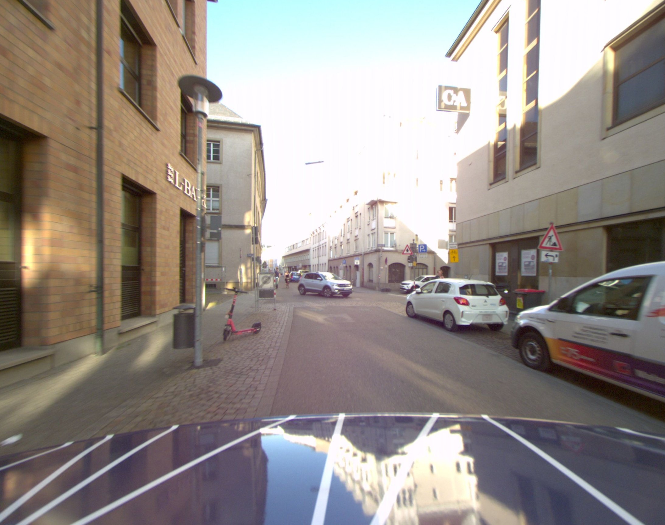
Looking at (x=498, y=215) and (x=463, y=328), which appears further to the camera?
(x=498, y=215)

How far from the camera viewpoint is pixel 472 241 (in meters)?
12.0

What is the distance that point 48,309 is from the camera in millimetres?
4362

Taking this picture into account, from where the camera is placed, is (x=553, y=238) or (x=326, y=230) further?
(x=326, y=230)

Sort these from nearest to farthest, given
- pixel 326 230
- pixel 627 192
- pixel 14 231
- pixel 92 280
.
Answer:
pixel 14 231 → pixel 92 280 → pixel 627 192 → pixel 326 230

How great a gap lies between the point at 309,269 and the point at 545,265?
5764 centimetres

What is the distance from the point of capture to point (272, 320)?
980cm

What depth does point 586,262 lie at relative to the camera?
6.97m

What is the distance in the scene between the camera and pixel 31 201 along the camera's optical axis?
4.25 metres

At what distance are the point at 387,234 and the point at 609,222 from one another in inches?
817

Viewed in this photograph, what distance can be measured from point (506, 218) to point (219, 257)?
19.9 m

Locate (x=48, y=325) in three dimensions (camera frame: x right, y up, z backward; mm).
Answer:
(-4303, -974, -4361)

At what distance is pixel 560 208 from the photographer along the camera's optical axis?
7.76 meters

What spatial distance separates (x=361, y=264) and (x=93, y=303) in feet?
82.5

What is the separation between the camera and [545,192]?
27.1 ft

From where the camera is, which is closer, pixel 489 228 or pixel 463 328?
pixel 463 328

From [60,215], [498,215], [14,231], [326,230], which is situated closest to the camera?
[14,231]

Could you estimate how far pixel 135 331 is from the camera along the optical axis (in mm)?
6324

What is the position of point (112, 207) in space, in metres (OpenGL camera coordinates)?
(-4.31, 1.05, -5.68)

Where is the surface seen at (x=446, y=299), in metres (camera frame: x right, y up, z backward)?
(3.26, -1.06, -7.72)

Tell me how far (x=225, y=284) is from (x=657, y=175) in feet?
66.9

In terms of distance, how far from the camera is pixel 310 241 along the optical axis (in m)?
62.7

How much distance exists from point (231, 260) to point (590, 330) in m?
22.2
